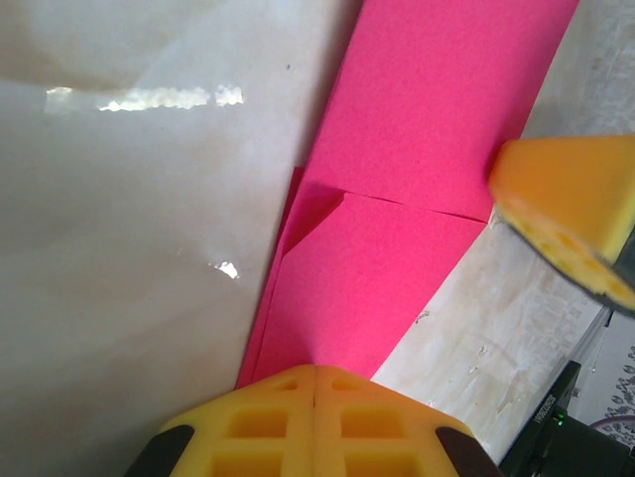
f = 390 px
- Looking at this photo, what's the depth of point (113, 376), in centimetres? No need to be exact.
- 6cm
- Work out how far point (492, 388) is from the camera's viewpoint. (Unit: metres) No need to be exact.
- 0.22m
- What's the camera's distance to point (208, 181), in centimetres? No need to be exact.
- 6cm
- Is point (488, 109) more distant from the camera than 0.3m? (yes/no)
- no
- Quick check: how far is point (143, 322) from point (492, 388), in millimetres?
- 215mm
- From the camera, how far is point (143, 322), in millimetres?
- 61mm
